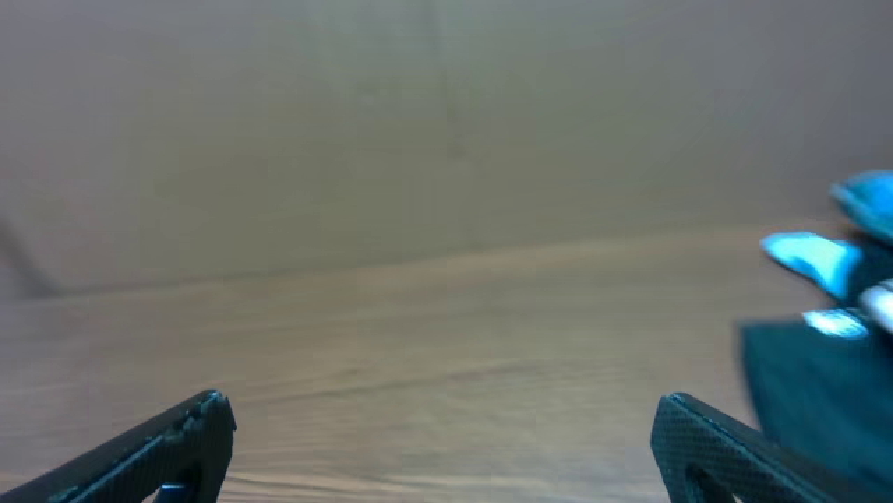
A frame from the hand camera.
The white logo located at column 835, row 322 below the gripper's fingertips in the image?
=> no
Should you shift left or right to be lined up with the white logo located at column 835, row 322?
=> right
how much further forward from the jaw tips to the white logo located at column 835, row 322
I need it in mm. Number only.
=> 217
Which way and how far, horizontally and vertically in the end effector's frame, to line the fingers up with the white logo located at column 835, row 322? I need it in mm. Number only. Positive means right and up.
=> (296, -120)
